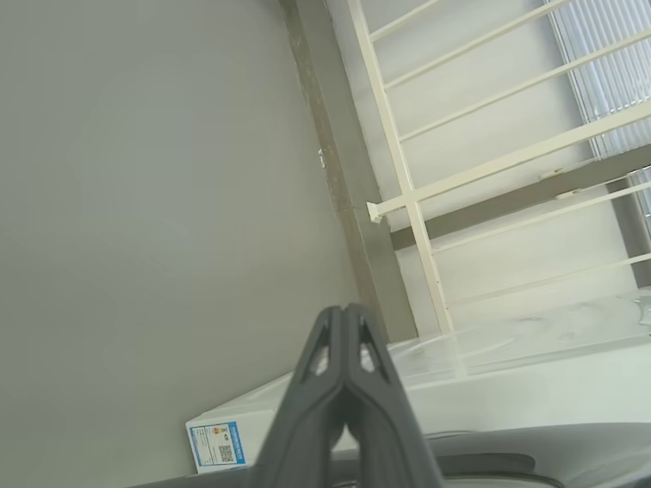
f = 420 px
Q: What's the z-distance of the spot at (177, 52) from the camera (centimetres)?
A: 95.2 centimetres.
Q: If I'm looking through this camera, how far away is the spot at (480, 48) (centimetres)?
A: 119.0 centimetres.
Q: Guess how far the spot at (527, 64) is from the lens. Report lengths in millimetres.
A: 1140 millimetres.
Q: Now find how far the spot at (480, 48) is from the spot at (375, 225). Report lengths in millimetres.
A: 612 millimetres.
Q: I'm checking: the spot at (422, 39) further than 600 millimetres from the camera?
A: Yes.
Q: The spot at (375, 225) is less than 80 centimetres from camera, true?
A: No.
